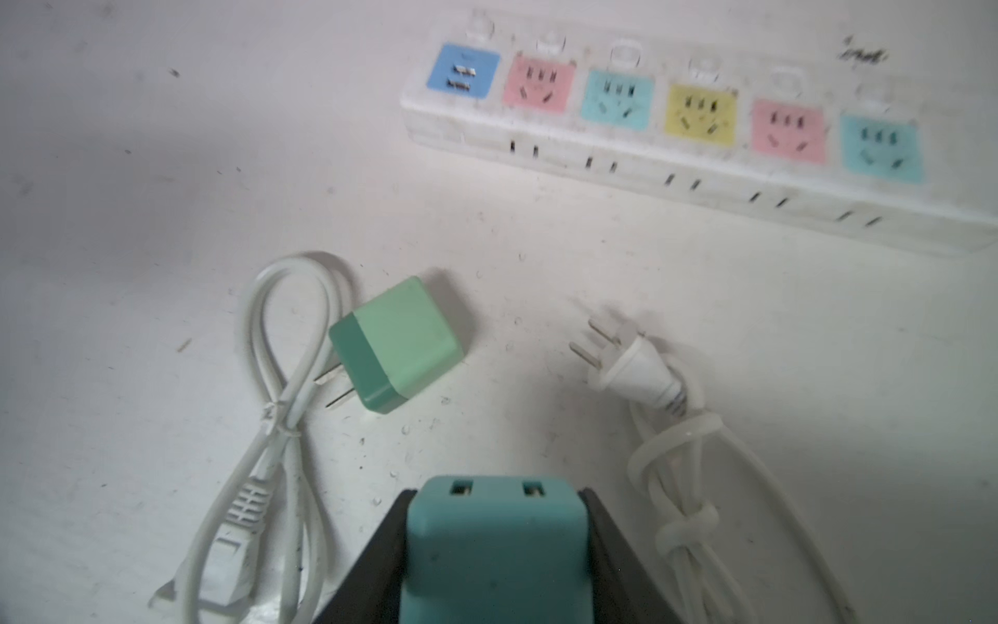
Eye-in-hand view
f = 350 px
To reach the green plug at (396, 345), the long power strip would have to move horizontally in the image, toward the left.
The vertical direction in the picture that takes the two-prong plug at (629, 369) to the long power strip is up.
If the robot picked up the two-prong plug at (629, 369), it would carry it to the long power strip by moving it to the right in the frame.
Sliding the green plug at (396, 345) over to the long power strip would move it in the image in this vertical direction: up.
